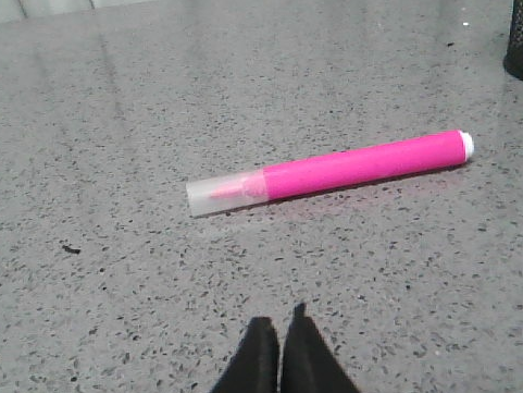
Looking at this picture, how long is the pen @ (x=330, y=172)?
around 12.9 centimeters
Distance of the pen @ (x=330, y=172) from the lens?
around 23.3 centimeters
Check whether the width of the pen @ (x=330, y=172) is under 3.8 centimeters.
yes
